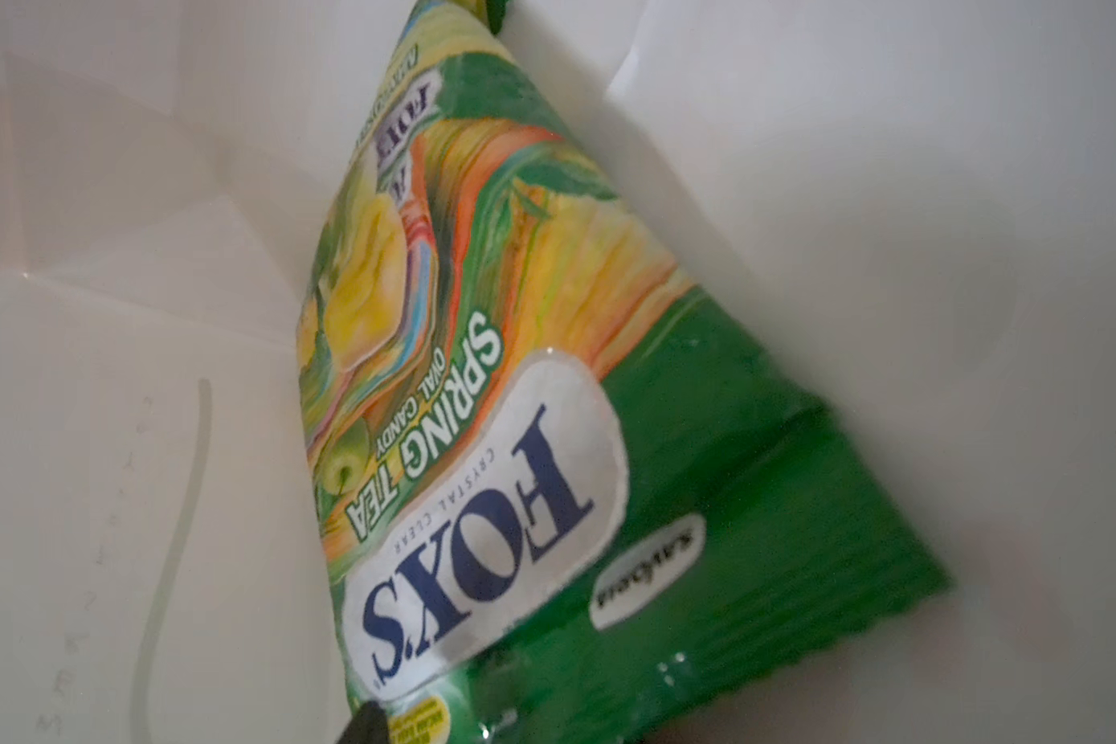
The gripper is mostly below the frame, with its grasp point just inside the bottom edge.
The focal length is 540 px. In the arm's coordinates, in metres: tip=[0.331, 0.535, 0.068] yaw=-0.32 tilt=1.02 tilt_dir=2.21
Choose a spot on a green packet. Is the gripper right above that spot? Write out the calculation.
Green packet: pixel (611, 522)
Where the gripper would land: (483, 729)
Error right in the picture ≈ 0.025 m
Error up in the picture ≈ 0.036 m
Picture right, in the arm's axes = (cos(yaw), sin(yaw)) = (cos(-0.32), sin(-0.32)) = (0.949, -0.315)
Picture up, in the arm's axes = (-sin(yaw), cos(yaw)) = (0.315, 0.949)
Move = error right × picture right + error up × picture up = 0.025 × (0.949, -0.315) + 0.036 × (0.315, 0.949) = (0.035, 0.026) m
Goal = tip + move = (0.331, 0.535) + (0.035, 0.026) = (0.366, 0.561) m
Length of the move = √(0.035² + 0.026²) = 0.044 m
Lined up (within 0.02 m)? 0.044 ≥ 0.02, so no
